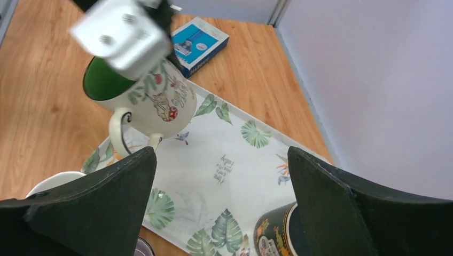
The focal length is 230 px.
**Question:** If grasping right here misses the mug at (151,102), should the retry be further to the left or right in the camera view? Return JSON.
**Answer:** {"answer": "left"}

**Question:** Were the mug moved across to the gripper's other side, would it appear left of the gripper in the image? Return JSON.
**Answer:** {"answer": "no"}

